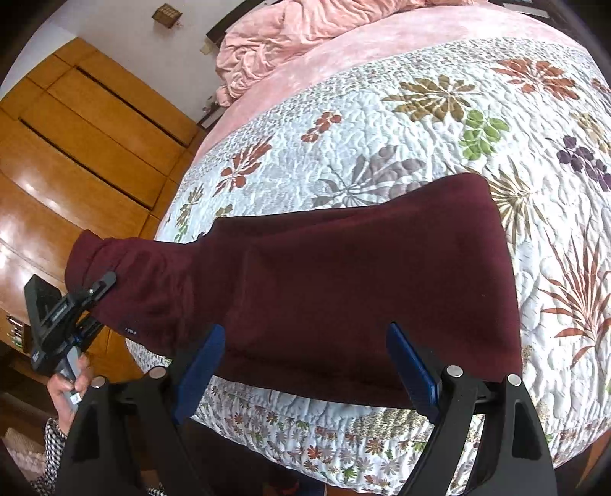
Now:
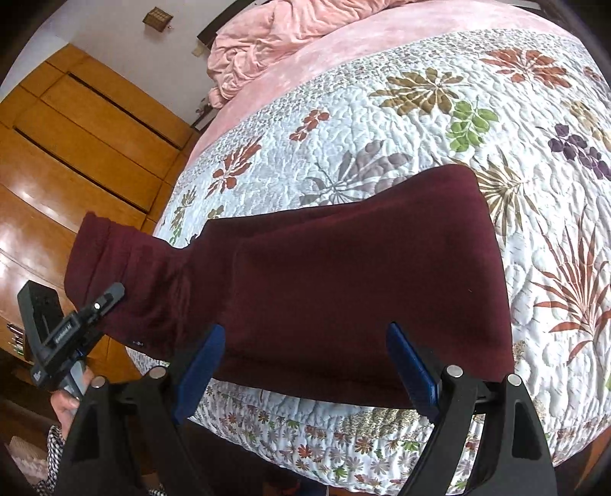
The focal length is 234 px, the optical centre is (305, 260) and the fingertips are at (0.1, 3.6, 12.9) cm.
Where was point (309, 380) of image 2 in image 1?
[311, 380]
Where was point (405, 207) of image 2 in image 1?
[419, 213]
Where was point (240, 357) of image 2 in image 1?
[242, 357]
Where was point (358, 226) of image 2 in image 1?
[372, 229]
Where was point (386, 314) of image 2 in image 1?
[394, 316]
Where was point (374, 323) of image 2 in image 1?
[381, 325]
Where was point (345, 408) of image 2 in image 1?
[356, 409]
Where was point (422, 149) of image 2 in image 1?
[435, 156]
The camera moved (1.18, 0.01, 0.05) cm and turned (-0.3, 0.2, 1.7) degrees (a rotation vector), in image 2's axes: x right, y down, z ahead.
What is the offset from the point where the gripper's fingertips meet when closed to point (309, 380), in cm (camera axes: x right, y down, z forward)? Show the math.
In image 1: (311, 380)
Lens distortion: too large to triangulate
Depth by eye ≈ 15.7 cm
Right of the camera ≈ 0.3 cm
Down from the camera ≈ 8.9 cm
Offset = (right, down, depth) - fingertips = (0.3, 8.9, 15.7) - (0.1, 3.6, 12.9) = (0.2, 5.3, 2.8) cm
Between the fingers? no
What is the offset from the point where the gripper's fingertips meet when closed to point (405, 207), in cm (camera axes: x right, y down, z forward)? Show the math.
In image 1: (419, 213)
Lens distortion: too large to triangulate
Depth by eye ≈ 14.6 cm
Right of the camera ≈ 6.8 cm
Down from the camera ≈ -3.6 cm
Offset = (right, down, depth) - fingertips = (6.8, -3.6, 14.6) - (0.1, 3.6, 12.9) = (6.7, -7.2, 1.7) cm
Between the fingers? no
